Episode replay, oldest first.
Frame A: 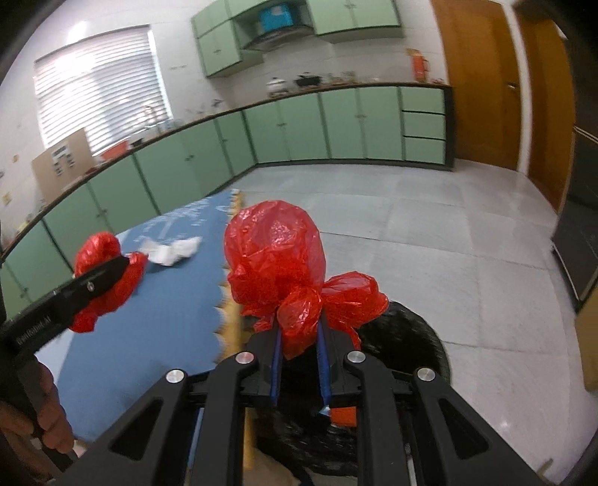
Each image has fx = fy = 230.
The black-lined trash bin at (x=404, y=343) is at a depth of 403 mm.
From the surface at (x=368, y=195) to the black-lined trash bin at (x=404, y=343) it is 1265 mm.
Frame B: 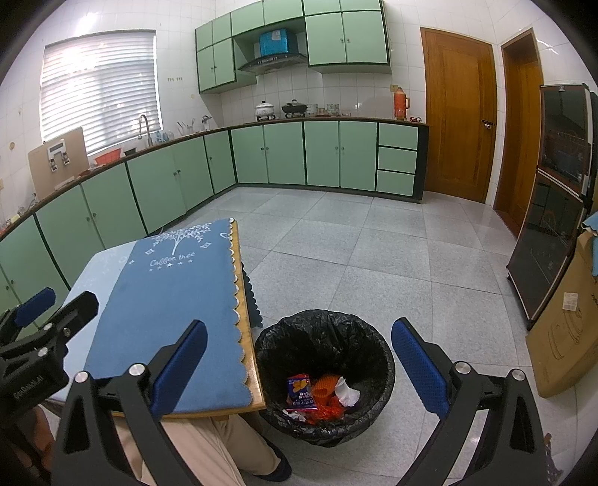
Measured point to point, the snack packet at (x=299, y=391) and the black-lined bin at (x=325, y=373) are 99 mm apart.
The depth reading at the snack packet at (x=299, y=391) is 554 mm.
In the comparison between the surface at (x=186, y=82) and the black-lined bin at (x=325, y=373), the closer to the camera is the black-lined bin at (x=325, y=373).
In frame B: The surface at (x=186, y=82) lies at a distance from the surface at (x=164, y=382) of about 3291 mm.
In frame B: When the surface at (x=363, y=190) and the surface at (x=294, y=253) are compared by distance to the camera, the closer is the surface at (x=294, y=253).
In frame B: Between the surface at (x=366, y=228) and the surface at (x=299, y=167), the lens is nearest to the surface at (x=366, y=228).
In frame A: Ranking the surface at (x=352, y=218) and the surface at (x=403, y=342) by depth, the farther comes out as the surface at (x=352, y=218).
